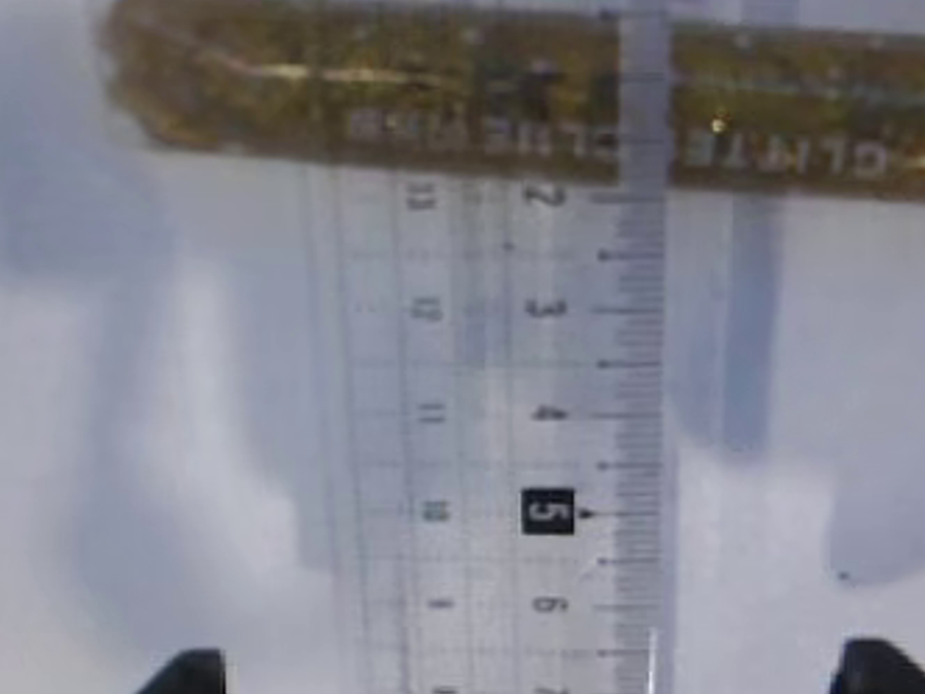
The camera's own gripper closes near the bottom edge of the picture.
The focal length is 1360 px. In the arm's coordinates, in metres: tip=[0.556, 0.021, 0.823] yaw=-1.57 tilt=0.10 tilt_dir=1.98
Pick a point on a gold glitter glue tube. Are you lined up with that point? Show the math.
Gold glitter glue tube: pixel (670, 104)
Going straight down, the gripper lands at: (534, 562)
Gap right in the picture ≈ 0.011 m
Gap up in the picture ≈ 0.047 m
Picture right, in the arm's axes = (cos(yaw), sin(yaw)) = (cos(-1.57), sin(-1.57)) = (0.001, -1.000)
Picture up, in the arm's axes = (-sin(yaw), cos(yaw)) = (1.000, 0.001)
Move = gap right × picture right + gap up × picture up = 0.011 × (0.001, -1.000) + 0.047 × (1.000, 0.001) = (0.047, -0.011) m
Target = tip + move = (0.556, 0.021) + (0.047, -0.011) = (0.603, 0.010) m
Distance to move = √(0.047² + (-0.011)²) = 0.048 m
Lined up (within 0.02 m)? 0.048 ≥ 0.02, so no
